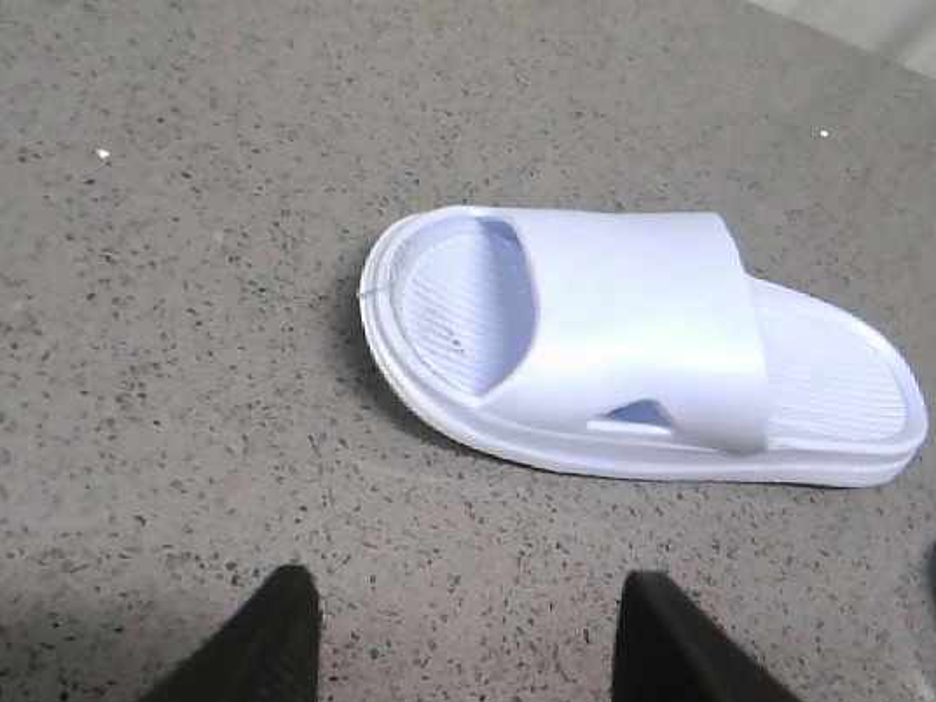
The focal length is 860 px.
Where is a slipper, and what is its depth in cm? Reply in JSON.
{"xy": [601, 344], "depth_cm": 25.9}
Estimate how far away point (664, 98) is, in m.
0.434
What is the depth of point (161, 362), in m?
0.246
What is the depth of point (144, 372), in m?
0.242
